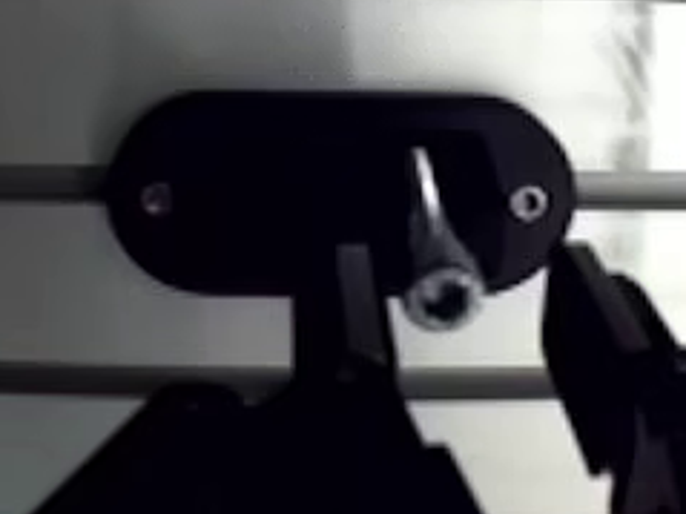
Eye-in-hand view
Prompt: Give the depth of the black oval holder at pixel x=236, y=193 relative to the camera. Use centimetres.
Response: approx. 23.6 centimetres

Prompt: Estimate the true distance between the black oval holder at pixel x=236, y=193 and the point at x=322, y=87. Use centimetres.
Response: approx. 3.1 centimetres

Prompt: Let me know the depth of the point at x=334, y=96. Use centimetres.
Response: approx. 23.9 centimetres

Prompt: For this image, determine the depth of the point at x=322, y=87. Use centimetres.
Response: approx. 24.2 centimetres

Prompt: Is it more than 50 centimetres from the camera to the point at x=127, y=279? Reply YES or NO.
Response: NO

